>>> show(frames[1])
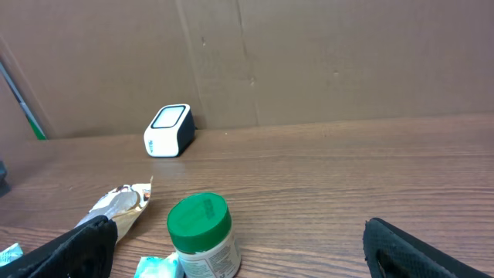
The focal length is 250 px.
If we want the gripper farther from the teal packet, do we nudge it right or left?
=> right
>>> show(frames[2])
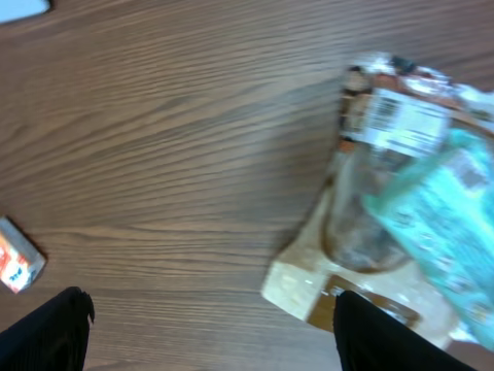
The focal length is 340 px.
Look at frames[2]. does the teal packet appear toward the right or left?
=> right
